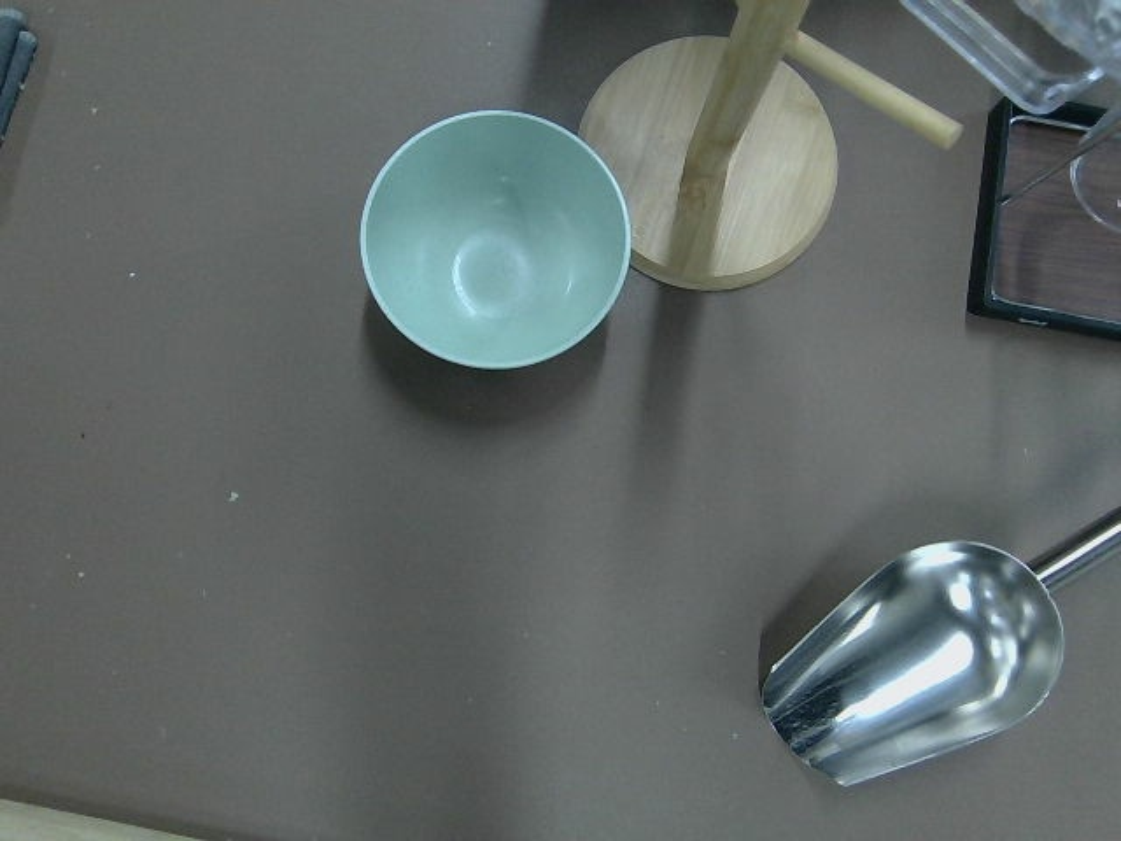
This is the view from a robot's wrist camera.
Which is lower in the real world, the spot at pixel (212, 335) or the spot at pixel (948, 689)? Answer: spot at pixel (212, 335)
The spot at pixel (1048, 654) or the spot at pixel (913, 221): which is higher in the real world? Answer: spot at pixel (1048, 654)
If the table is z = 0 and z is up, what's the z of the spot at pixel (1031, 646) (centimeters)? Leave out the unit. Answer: 3.6
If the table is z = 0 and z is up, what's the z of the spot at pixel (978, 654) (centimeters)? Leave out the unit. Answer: 2.5
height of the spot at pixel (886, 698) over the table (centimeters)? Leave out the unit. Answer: 2.0
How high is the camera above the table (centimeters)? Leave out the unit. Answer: 44.2
